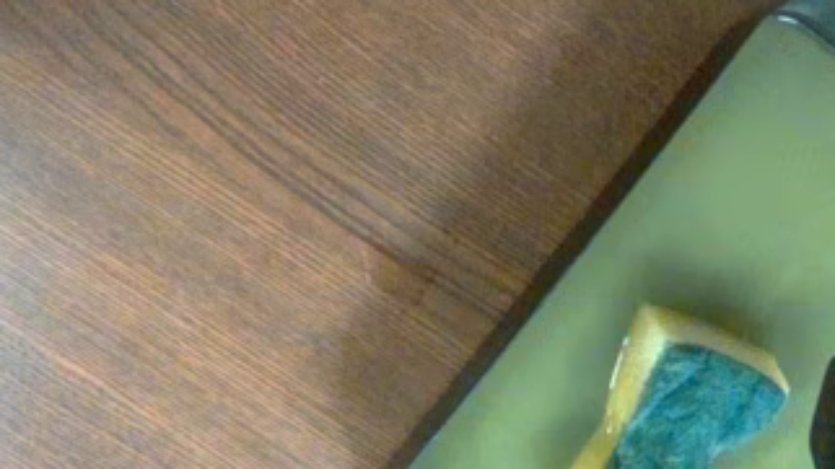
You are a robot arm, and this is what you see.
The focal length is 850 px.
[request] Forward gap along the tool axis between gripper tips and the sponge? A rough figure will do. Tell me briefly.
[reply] About 15 cm, forward only.
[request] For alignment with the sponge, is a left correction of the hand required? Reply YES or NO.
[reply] NO
